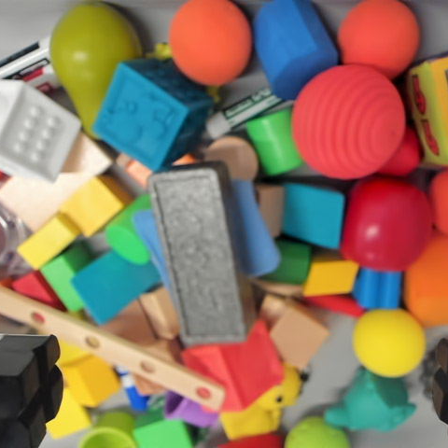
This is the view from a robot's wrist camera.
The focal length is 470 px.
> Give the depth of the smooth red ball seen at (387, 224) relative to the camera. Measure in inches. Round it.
14in
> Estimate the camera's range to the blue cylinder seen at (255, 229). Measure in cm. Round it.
34cm
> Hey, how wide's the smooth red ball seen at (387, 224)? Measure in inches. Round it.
3in
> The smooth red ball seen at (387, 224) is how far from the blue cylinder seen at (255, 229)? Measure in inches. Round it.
4in
